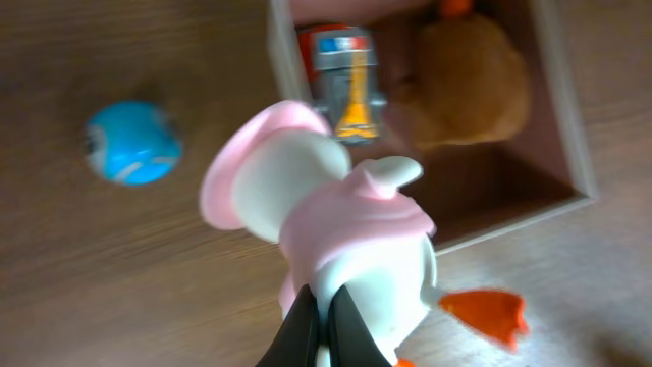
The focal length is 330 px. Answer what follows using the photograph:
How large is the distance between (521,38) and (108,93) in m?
0.340

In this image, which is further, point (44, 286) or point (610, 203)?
point (610, 203)

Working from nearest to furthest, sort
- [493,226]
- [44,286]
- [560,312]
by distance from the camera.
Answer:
[493,226]
[44,286]
[560,312]

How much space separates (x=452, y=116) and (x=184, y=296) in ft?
0.871

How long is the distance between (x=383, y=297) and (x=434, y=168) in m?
0.242

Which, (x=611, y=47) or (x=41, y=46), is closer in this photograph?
(x=41, y=46)

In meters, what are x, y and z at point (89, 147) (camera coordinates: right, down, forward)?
(-0.162, -0.025, 0.223)

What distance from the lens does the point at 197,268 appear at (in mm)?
281

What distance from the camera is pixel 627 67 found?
0.361m

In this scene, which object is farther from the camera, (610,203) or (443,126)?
(610,203)

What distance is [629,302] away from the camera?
1.183 feet

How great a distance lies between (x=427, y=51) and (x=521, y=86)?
0.251 ft

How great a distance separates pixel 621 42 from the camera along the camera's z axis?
0.359 meters

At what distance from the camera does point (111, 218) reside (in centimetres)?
27.0

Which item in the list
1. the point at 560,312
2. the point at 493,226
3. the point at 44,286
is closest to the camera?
the point at 493,226

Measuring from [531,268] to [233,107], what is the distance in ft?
1.097

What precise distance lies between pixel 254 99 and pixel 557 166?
25.8 centimetres

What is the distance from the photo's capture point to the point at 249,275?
288mm

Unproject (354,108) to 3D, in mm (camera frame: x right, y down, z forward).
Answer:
(18, -52, 228)

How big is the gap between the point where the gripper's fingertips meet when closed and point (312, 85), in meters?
0.178

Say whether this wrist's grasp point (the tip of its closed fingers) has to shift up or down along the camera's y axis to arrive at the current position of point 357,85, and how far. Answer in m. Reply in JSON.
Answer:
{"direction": "up", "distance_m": 0.102}

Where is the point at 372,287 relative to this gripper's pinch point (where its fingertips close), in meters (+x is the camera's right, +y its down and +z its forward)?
(0.014, -0.004, 0.000)

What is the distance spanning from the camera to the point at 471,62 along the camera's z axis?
0.248 meters

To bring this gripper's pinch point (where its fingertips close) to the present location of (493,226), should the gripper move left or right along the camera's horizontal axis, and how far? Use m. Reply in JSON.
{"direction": "right", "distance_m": 0.121}

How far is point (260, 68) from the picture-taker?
0.959 feet

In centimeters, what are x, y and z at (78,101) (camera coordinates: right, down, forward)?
(-20.3, -6.8, 26.7)

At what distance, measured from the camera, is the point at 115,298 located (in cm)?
26.9
